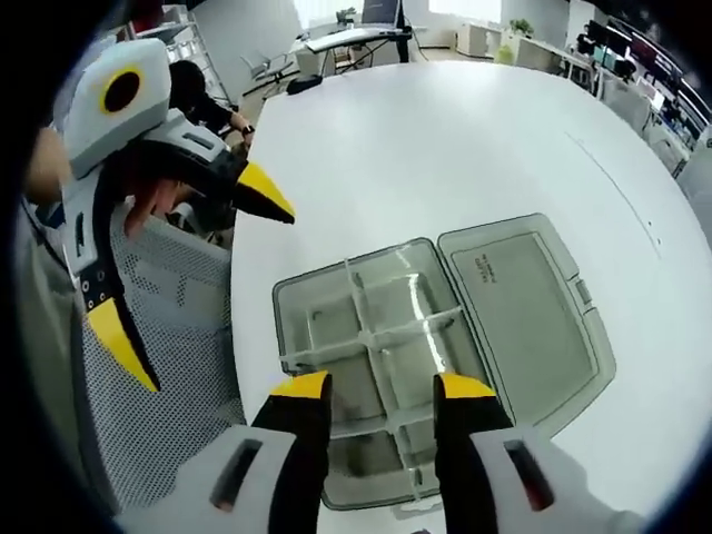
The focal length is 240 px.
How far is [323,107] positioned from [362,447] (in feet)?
1.710

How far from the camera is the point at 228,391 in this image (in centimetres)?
18.6

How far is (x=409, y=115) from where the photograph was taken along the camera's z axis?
0.316 metres

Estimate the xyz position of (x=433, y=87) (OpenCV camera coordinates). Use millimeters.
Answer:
(124, -383, 369)

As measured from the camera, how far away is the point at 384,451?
13.7 cm

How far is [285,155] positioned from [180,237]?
0.201 m

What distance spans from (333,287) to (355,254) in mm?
46

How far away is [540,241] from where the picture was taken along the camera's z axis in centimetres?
17.1

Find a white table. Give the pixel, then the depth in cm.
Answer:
(444,134), 28.2 cm

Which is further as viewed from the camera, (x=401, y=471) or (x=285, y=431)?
(x=401, y=471)

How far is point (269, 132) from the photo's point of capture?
362 millimetres

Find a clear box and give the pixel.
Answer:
(428, 334)

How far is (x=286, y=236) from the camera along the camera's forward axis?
0.775ft

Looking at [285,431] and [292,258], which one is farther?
[292,258]

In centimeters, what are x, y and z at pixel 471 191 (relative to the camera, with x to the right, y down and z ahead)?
(10.5, -8.5, 22.8)

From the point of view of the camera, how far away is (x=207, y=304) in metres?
0.210

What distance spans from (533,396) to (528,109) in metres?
0.501

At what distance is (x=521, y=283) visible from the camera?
157 millimetres

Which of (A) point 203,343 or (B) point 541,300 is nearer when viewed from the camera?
(B) point 541,300
